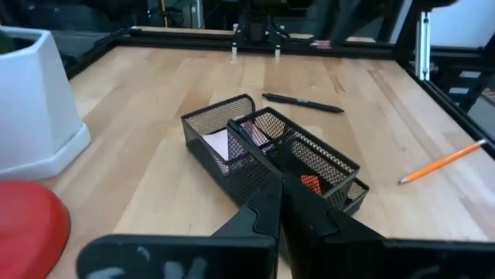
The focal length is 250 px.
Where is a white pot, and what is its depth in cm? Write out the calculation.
Position in the image: (43, 131)
Endpoints: (45, 30), (45, 177)
Size in the image = 177 − 30 = 147 px
Real size ≈ 16.8 cm
Distance from the camera = focal length × real size ÷ size in the image = 250 × 16.8 ÷ 147 = 28.6 cm
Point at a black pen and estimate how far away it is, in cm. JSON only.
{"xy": [275, 98], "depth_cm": 45.5}
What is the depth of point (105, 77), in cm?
50.8
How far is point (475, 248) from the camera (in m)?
0.034
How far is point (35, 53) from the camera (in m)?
0.241
